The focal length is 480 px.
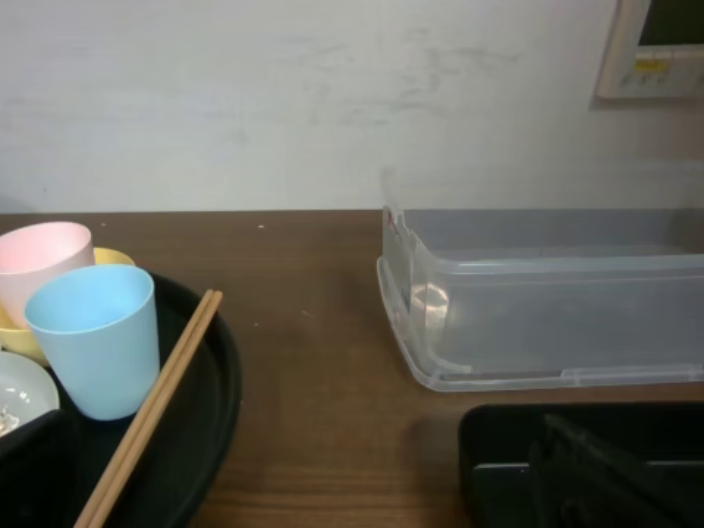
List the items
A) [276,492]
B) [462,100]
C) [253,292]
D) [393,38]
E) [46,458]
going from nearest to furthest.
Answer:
[46,458] → [276,492] → [253,292] → [393,38] → [462,100]

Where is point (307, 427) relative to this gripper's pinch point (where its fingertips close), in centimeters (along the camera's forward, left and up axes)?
(21.7, 2.0, -7.3)

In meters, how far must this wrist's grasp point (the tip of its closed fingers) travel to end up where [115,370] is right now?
0.224

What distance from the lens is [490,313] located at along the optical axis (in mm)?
316

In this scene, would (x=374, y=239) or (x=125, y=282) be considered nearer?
(x=125, y=282)

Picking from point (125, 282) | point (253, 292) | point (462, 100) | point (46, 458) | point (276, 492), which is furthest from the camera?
point (462, 100)

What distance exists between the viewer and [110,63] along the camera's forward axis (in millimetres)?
516

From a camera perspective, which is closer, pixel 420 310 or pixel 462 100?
pixel 420 310

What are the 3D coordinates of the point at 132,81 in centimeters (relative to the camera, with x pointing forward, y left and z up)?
(52.8, 25.5, 21.3)

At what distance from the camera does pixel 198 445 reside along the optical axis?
289 millimetres

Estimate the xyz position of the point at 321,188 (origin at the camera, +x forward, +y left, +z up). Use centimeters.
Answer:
(61.2, 4.0, 9.7)

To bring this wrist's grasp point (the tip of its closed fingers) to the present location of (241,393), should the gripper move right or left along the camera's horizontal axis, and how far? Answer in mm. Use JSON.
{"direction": "left", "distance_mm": 63}

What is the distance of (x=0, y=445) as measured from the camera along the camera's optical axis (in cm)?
7.0

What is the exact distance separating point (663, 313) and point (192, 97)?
0.499 m

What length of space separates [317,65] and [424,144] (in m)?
0.160

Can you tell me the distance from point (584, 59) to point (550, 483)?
580mm

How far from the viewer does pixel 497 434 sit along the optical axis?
0.919 feet

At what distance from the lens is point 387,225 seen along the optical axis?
392 millimetres

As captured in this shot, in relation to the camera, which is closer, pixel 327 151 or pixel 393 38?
pixel 393 38

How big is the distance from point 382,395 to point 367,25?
0.395 meters

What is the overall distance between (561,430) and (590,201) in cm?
47.1

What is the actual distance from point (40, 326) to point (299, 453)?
0.581ft

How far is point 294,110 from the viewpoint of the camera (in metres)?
0.559

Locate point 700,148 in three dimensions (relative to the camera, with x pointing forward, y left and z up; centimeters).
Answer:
(62.0, -42.0, 14.0)

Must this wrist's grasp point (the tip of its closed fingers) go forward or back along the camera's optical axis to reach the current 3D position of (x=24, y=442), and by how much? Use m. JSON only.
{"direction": "back", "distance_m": 0.021}

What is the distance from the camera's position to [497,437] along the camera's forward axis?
0.923ft

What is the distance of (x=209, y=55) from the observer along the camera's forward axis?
1.709 feet
